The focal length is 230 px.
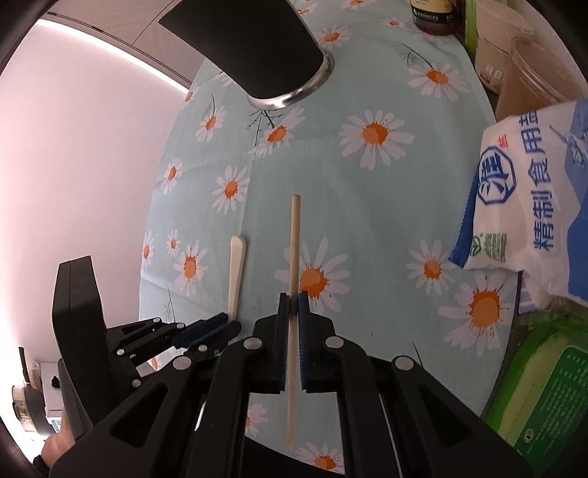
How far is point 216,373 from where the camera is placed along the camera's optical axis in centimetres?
6.1

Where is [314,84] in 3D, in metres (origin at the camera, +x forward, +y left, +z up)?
(0.196, -0.023, 0.170)

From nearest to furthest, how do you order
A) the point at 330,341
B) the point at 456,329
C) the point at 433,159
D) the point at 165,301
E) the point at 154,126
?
the point at 330,341, the point at 456,329, the point at 433,159, the point at 165,301, the point at 154,126

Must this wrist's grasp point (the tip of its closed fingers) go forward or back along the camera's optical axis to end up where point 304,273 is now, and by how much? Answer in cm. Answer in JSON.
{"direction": "forward", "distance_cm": 5.1}

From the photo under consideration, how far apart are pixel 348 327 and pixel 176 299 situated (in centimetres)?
21.6

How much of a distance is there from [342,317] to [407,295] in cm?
5.1

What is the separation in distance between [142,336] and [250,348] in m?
0.149

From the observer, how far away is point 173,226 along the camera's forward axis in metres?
0.280

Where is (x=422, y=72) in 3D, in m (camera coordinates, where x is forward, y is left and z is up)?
(0.143, -0.127, 0.165)

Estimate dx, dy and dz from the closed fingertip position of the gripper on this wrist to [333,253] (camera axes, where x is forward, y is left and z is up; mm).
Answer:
(41, -30, 29)

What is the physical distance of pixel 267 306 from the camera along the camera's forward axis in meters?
0.192

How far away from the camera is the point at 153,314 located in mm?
286

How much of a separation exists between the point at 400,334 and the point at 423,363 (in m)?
0.031

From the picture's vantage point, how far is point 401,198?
0.150 meters

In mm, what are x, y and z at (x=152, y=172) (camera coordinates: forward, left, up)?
(1254, 936, 474)

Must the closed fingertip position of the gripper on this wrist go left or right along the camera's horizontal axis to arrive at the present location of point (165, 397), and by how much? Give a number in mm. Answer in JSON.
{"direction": "left", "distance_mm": 39}

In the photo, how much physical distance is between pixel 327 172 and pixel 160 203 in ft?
0.892

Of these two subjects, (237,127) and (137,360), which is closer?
(137,360)

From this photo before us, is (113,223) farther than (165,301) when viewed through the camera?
Yes

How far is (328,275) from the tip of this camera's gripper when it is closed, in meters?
0.050

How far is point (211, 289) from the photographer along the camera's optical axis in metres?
0.227

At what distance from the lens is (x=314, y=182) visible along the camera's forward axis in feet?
0.608

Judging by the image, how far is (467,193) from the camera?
124mm

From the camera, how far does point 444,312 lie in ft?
0.407

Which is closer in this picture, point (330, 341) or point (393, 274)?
point (330, 341)

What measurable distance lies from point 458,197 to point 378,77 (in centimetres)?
14.0

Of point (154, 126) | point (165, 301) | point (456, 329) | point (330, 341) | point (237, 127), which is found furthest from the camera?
point (154, 126)
